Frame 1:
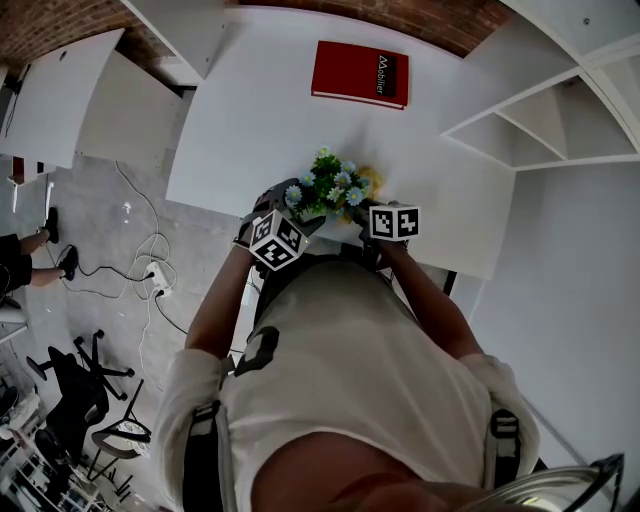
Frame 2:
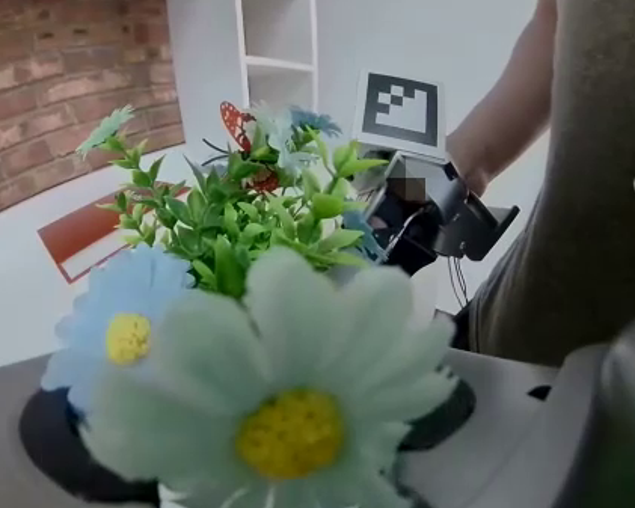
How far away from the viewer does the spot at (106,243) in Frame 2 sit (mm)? 228mm
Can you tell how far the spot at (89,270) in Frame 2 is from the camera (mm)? 214mm
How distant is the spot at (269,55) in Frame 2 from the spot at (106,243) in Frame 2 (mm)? 657mm
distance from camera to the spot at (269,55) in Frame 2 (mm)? 504mm
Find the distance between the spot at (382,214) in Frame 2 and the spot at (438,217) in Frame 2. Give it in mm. 38mm
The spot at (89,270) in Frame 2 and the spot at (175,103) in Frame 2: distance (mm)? 529mm
